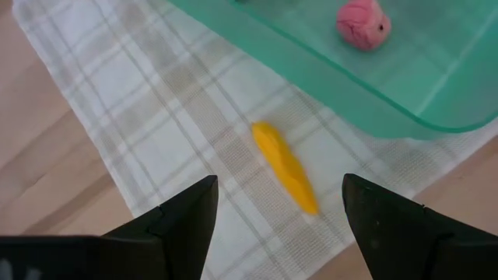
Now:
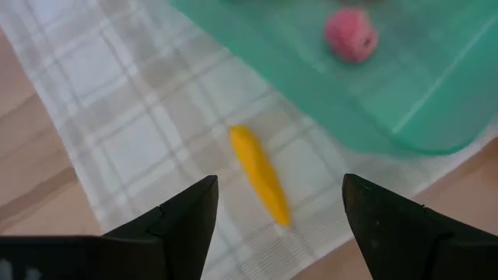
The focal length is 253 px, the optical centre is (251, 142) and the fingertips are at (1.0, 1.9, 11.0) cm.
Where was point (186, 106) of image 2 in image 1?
[207, 107]
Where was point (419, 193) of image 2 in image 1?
[447, 173]
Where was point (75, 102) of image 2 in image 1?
[105, 113]
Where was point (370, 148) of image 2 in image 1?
[392, 132]
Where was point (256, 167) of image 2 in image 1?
[280, 159]
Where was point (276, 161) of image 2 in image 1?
[300, 152]
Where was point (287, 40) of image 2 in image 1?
[299, 34]
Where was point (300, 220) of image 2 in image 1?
[329, 207]
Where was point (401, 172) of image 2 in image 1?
[427, 153]
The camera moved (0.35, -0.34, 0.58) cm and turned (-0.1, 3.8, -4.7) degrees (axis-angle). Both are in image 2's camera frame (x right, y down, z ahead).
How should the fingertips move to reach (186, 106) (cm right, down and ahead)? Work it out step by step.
Match in image 1: (207, 107)
Lens distortion: small
Corrected for the turn = (207, 107) rotated by (0.1, -3.8, 4.7) degrees = (193, 102)
Disparity in x = 193 - 186 = 7 px, too small to triangulate
Depth by eye ≈ 16.7 cm
Right of the camera = (x - centre x) × depth / focal length = (186 - 251) × 16.7 / 253 = -4.3 cm
Down from the camera = (y - centre y) × depth / focal length = (106 - 142) × 16.7 / 253 = -2.4 cm
From the fingertips = (right, down, depth) - fingertips = (-4.3, -2.4, 16.7) - (1.0, 1.9, 11.0) = (-5.3, -4.3, 5.7) cm
Between the fingers? no
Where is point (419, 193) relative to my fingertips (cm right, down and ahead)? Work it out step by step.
Match in image 1: (447, 173)
Lens distortion: small
Corrected for the turn = (447, 173) rotated by (0.1, -3.8, 4.7) degrees = (418, 186)
Disparity in y = 186 - 193 = -7 px, too small to triangulate
Depth by eye ≈ 14.3 cm
Right of the camera = (x - centre x) × depth / focal length = (419 - 251) × 14.3 / 253 = 9.5 cm
Down from the camera = (y - centre y) × depth / focal length = (193 - 142) × 14.3 / 253 = 2.9 cm
From the fingertips = (right, down, depth) - fingertips = (9.5, 2.9, 14.3) - (1.0, 1.9, 11.0) = (8.5, 1.0, 3.3) cm
Between the fingers? no
